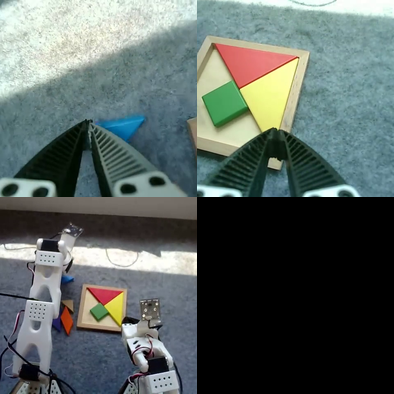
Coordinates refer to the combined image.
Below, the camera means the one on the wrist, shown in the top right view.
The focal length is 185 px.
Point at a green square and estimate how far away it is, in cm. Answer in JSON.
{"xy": [224, 103], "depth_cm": 17.5}
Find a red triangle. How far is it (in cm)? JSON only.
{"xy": [249, 62], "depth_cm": 19.3}
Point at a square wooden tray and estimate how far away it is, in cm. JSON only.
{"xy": [302, 74], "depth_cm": 18.3}
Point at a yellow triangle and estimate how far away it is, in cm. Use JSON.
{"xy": [270, 100], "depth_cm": 17.4}
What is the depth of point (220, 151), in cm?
15.9
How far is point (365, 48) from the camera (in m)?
0.20
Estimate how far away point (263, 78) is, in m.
0.18
